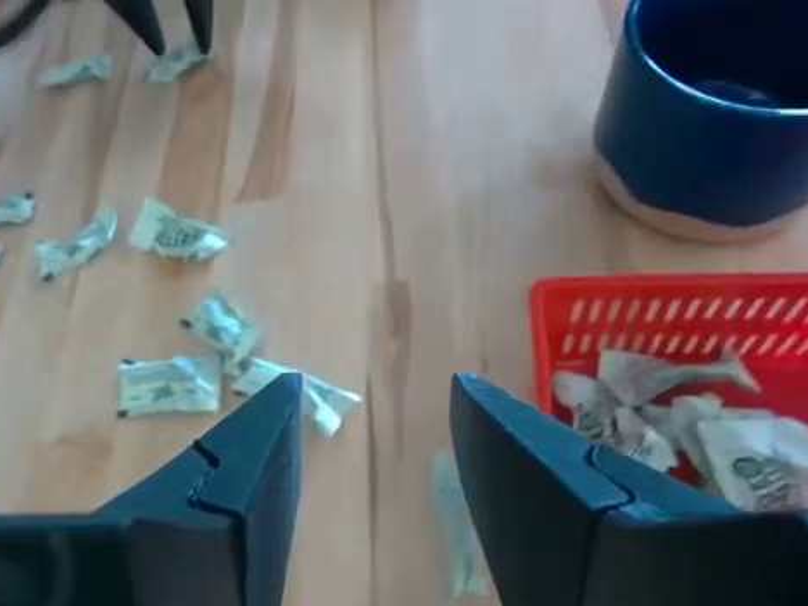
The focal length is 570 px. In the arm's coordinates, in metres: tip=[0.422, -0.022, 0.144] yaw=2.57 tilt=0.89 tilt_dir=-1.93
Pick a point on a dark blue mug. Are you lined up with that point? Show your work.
Dark blue mug: pixel (720, 183)
Where the gripper would land if lowered vertically: (447, 519)
Gap right in the picture ≈ 0.125 m
Gap up in the picture ≈ 0.120 m
Picture right, in the arm's axes = (cos(yaw), sin(yaw)) = (cos(2.57), sin(2.57)) = (-0.841, 0.541)
Picture up, in the arm's axes = (-sin(yaw), cos(yaw)) = (-0.541, -0.841)
Move = gap right · picture right + gap up · picture up = 0.125 · (-0.841, 0.541) + 0.120 · (-0.541, -0.841) = (-0.170, -0.033) m
Goal = tip + move = (0.422, -0.022) + (-0.170, -0.033) = (0.252, -0.055) m
Length of the move = √((-0.170)² + (-0.033)²) = 0.173 m
Lined up (within 0.02 m)? 0.173 ≥ 0.02, so no
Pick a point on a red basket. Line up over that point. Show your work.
Red basket: pixel (800, 321)
Where the gripper would land if lowered vertically: (447, 519)
Gap right in the picture ≈ 0.141 m
Gap up in the picture ≈ 0.062 m
Picture right, in the arm's axes = (cos(yaw), sin(yaw)) = (cos(2.57), sin(2.57)) = (-0.841, 0.541)
Picture up, in the arm's axes = (-sin(yaw), cos(yaw)) = (-0.541, -0.841)
Move = gap right · picture right + gap up · picture up = 0.141 · (-0.841, 0.541) + 0.062 · (-0.541, -0.841) = (-0.152, 0.024) m
Goal = tip + move = (0.422, -0.022) + (-0.152, 0.024) = (0.270, 0.002) m
Length of the move = √((-0.152)² + 0.024²) = 0.154 m
Already lined up (within 0.02 m)? 0.154 ≥ 0.02, so no
